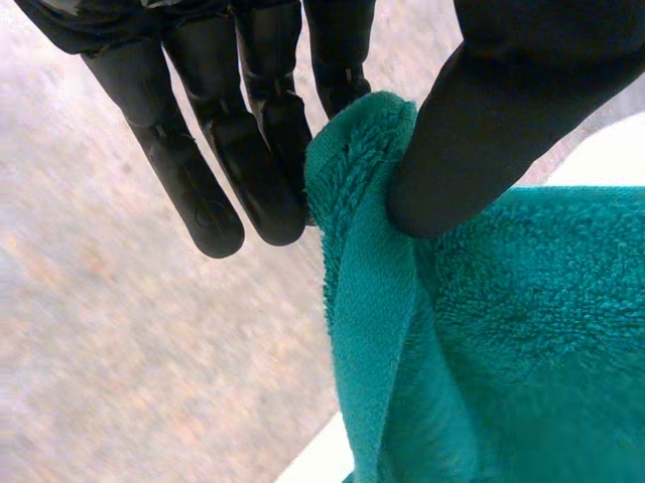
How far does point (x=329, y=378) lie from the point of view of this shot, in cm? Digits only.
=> 62.3
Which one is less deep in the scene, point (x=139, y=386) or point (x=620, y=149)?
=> point (x=139, y=386)
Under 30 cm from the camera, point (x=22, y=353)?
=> no
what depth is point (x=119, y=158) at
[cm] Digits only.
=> 56.4
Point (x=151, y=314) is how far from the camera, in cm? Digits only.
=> 55.4
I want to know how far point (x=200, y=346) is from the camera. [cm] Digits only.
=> 56.9
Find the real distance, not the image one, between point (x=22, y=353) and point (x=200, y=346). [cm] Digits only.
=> 21.8
